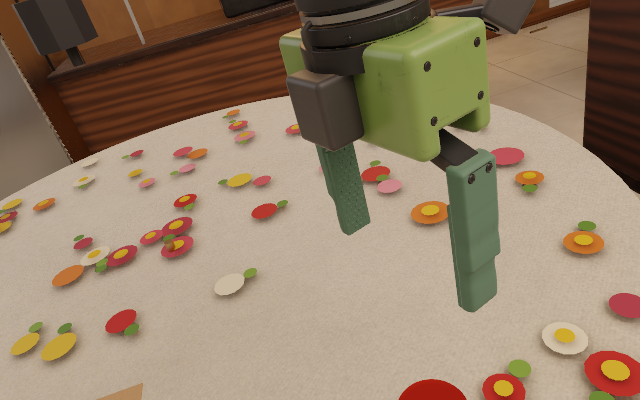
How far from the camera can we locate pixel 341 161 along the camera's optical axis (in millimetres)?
326

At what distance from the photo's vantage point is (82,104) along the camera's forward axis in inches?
91.02

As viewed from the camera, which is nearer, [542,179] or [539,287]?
[539,287]

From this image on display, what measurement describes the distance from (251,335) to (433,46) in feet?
1.848

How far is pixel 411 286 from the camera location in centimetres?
68.1

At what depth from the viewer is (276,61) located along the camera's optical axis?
2.435 meters

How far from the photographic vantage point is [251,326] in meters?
0.691

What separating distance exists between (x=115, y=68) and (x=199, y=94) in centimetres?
40.3

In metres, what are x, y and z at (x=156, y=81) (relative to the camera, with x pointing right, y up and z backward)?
(-0.805, 0.583, -2.343)

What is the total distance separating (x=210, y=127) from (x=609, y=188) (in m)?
1.082

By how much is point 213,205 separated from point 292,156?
0.231 m

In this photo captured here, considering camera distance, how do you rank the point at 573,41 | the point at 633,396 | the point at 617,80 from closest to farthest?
the point at 633,396 → the point at 617,80 → the point at 573,41

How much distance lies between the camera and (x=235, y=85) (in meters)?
2.442

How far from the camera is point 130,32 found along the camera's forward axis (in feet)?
10.991

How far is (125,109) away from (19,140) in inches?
19.37

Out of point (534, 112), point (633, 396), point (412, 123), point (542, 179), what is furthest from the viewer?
point (534, 112)

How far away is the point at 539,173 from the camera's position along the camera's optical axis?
825 mm

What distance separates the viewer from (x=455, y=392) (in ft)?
1.295

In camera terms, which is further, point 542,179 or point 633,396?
point 542,179

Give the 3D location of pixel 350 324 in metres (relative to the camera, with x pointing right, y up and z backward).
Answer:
(0.042, -0.170, -0.648)

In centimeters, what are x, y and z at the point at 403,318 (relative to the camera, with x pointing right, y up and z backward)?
(11.1, -15.8, -63.5)

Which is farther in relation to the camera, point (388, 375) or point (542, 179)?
point (542, 179)

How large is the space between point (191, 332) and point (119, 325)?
0.130 meters
